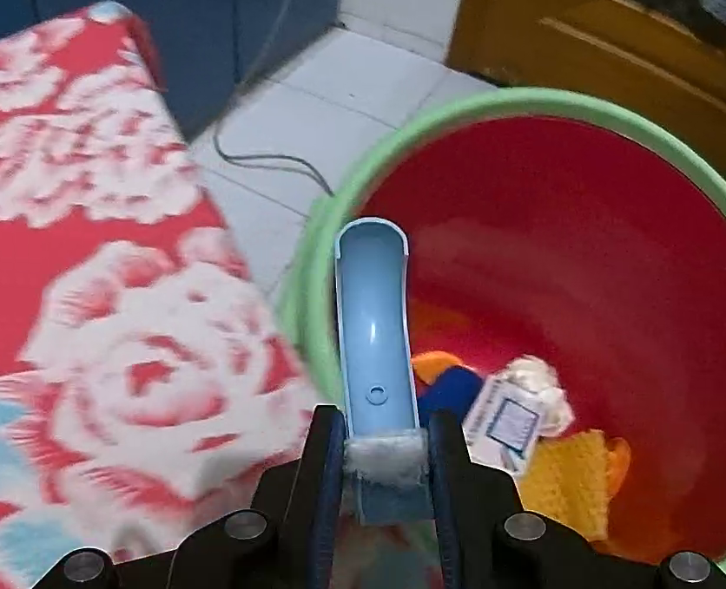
(1) which of the white box at column 508, row 416 and the red bin at column 577, row 108 does the camera see from farther away
Solution: white box
(2) Of the two, point column 651, row 297 and point column 116, row 461, which one is farther back?
Solution: point column 651, row 297
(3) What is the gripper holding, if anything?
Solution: A light blue plastic handle-like object
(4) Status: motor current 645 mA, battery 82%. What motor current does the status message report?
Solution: The motor current is 645 mA.
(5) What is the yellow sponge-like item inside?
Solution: A red tub with a green rim
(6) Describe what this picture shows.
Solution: A black gripper holds a light blue plastic object near the edge of a red tub with a green rim that has several small items inside, beside a surface covered in red and white floral cloth on a tiled floor.
